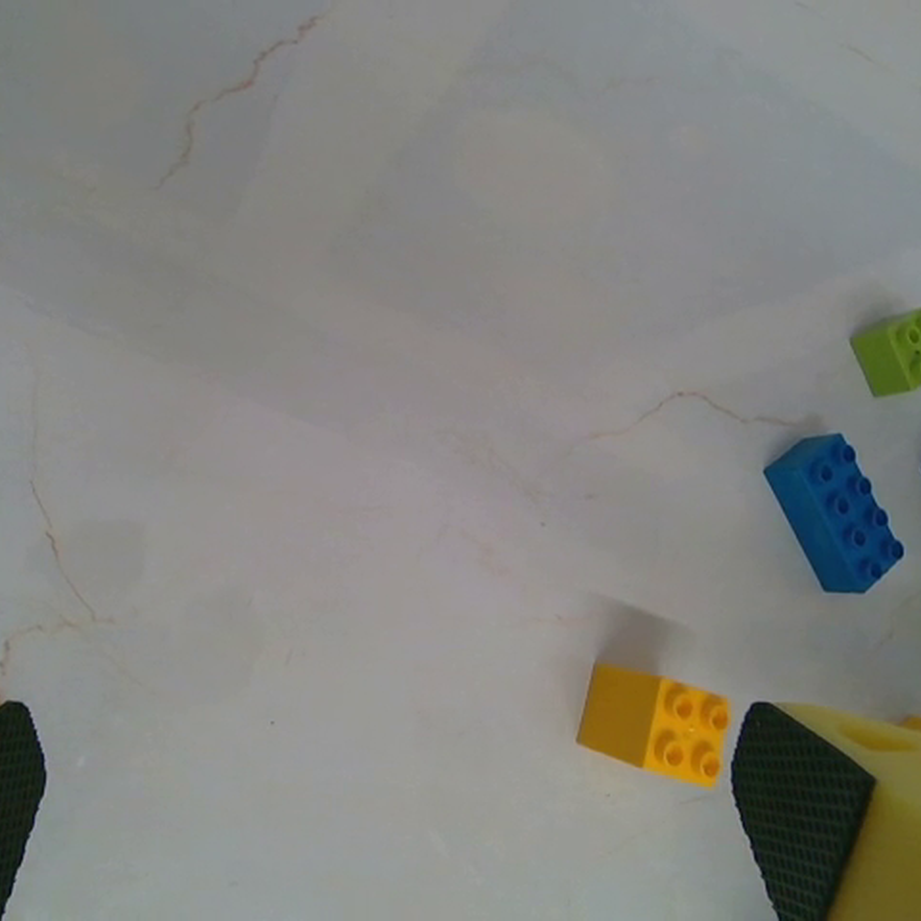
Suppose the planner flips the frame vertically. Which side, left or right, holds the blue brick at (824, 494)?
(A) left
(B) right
B
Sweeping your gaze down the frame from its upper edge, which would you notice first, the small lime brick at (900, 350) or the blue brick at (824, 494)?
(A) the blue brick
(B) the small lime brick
B
